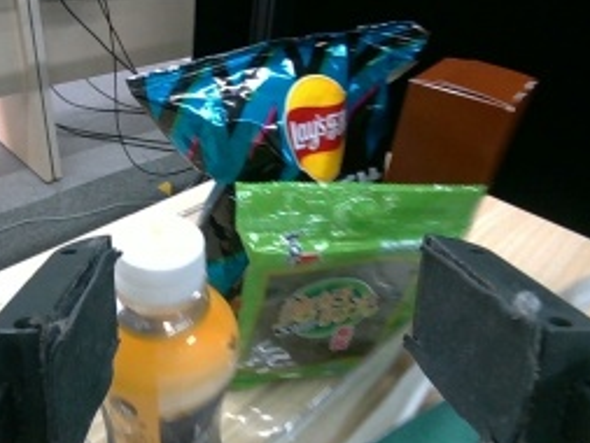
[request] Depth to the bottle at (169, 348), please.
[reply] Roughly 17.5 cm.
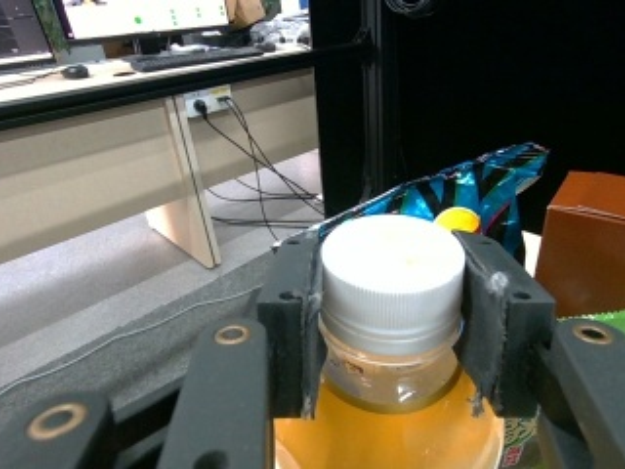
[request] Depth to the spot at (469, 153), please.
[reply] Roughly 120.3 cm.
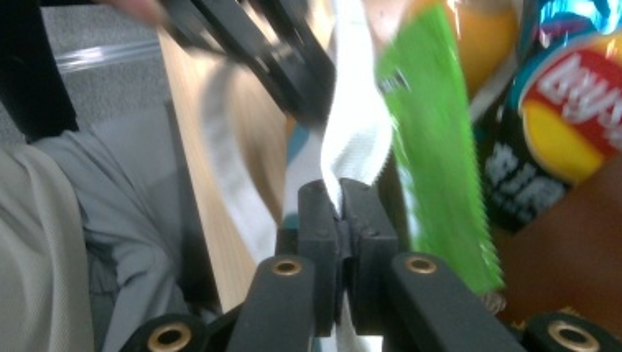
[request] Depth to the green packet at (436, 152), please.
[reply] Roughly 13.4 cm.
